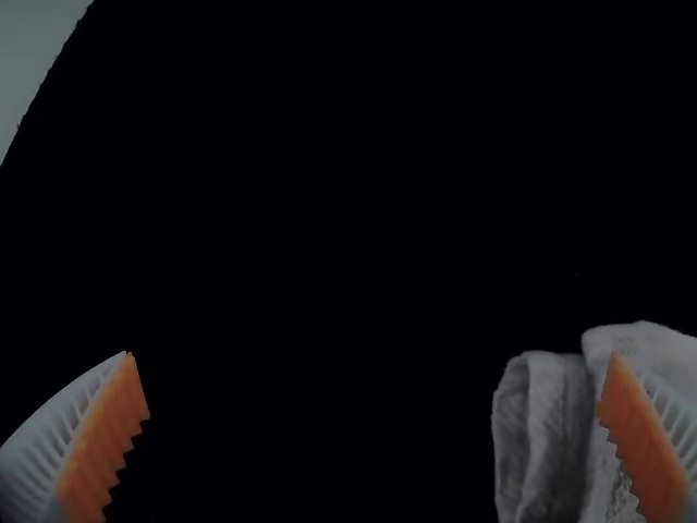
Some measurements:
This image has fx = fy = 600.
the point at (616, 399) or the point at (29, 445) in front: point at (29, 445)
the point at (28, 438) ↔ the point at (113, 447) distance (cm): 2.1
depth of the point at (60, 432) (cm): 9.3
the point at (85, 487) depth estimate (cm): 9.0
the point at (104, 412) depth (from camera) (cm): 10.2
point-to-point distance the point at (616, 399)–the point at (104, 412) (cm): 10.7
the point at (113, 447) distance from lens (cm): 10.5
